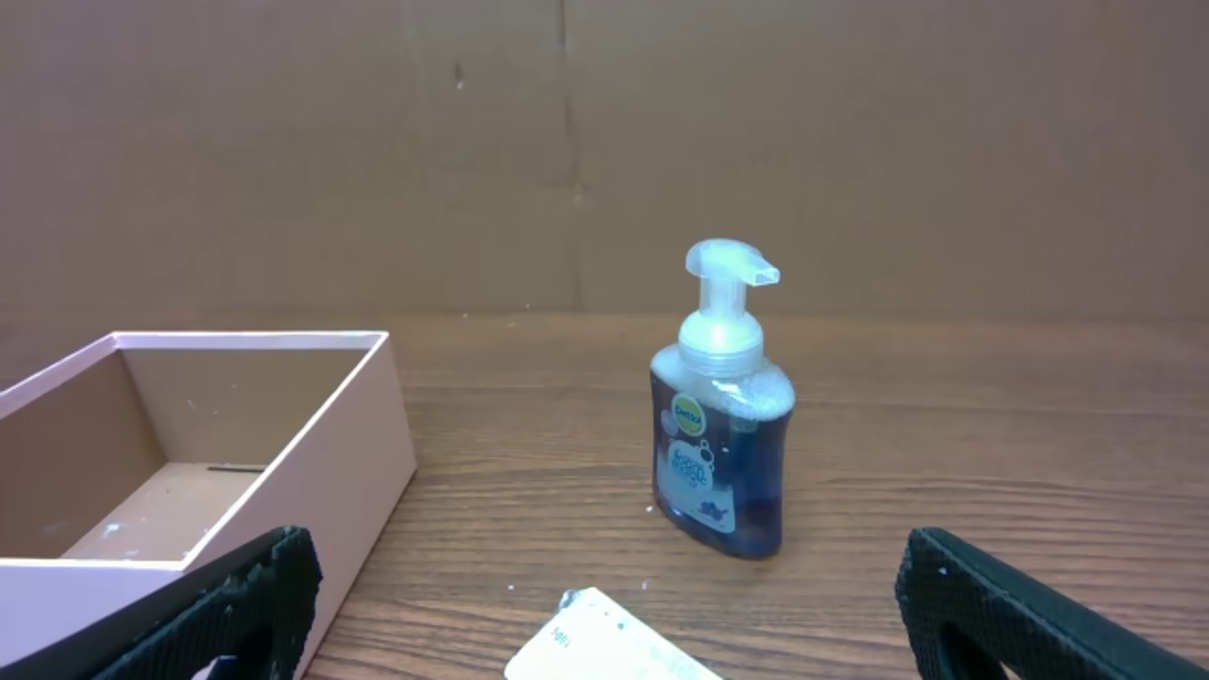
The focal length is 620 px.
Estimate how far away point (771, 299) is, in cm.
60.4
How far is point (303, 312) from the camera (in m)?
0.680
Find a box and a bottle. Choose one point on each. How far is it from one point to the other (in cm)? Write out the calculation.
Box: at (144, 427), depth ≈ 40.9 cm
Bottle: at (724, 397), depth ≈ 30.2 cm
Gap in the image plane ≈ 36.9 cm
Depth gap = 40.9 − 30.2 = 10.7 cm
Distance = √(gap in the image plane² + depth gap²) = √(36.9² + 10.7²) = 38.4 cm
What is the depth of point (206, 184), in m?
0.625
